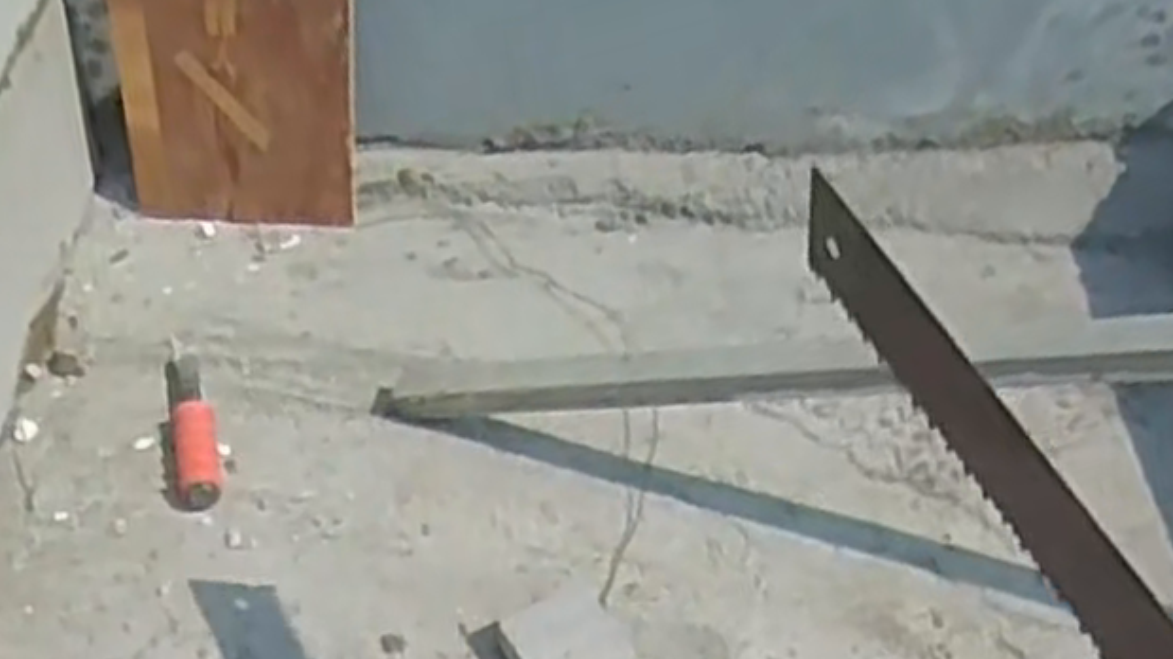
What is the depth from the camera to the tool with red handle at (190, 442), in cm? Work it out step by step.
Edge pixels: (188, 354), (199, 511)
Physical span across the view ≈ 12.8 cm
Span in the image = √((199 − 188)² + (511 − 354)²) = 157 px
Focal length ≈ 1370 px
Distance from the camera = focal length × physical span / span in the image = 1370 × 12.8 / 157 = 111.7 cm
